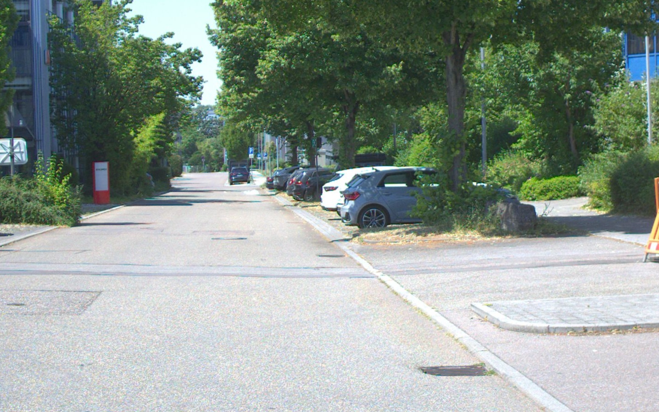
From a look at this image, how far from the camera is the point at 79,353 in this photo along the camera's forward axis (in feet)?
43.3

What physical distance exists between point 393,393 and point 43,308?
724 cm

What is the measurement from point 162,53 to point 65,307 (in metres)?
54.2

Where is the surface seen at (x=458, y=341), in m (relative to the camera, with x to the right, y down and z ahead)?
(1.17, 1.22, 14.21)

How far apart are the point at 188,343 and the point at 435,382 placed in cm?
326

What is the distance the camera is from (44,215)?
41149mm

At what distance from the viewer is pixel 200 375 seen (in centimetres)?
1195

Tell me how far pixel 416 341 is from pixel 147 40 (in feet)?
190

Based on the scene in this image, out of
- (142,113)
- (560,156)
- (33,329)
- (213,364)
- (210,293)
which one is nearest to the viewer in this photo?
(213,364)

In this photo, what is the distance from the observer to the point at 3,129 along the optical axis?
41980 mm

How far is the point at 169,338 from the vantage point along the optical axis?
14410 millimetres

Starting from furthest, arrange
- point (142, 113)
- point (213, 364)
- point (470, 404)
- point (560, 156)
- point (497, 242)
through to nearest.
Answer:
point (142, 113), point (560, 156), point (497, 242), point (213, 364), point (470, 404)

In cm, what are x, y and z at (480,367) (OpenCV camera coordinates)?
(119, 127, 1243)

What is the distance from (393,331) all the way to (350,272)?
8902mm

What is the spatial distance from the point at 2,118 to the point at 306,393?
32258 mm

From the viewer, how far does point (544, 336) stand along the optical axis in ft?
45.5

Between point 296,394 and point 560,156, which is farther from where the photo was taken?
point 560,156

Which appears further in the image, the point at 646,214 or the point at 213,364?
the point at 646,214

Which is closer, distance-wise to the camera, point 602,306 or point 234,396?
point 234,396

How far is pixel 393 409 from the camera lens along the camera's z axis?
10358 millimetres

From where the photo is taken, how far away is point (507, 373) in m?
11.9

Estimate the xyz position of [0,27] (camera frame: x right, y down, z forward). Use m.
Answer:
(-8.79, -4.72, 41.96)

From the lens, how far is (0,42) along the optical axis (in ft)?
137
